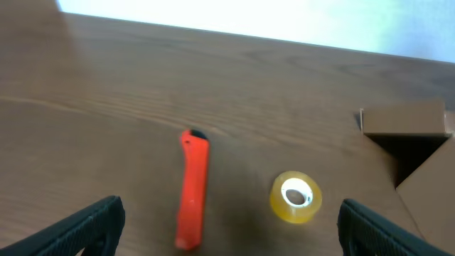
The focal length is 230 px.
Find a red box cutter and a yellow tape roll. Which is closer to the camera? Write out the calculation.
Red box cutter: at (193, 139), depth ~ 30.2 cm
Yellow tape roll: at (294, 182), depth ~ 26.8 cm
Comparison: 26.8 < 30.2
Closer to the camera: yellow tape roll
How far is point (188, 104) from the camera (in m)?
0.38
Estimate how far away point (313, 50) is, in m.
0.54
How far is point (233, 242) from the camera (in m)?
0.23
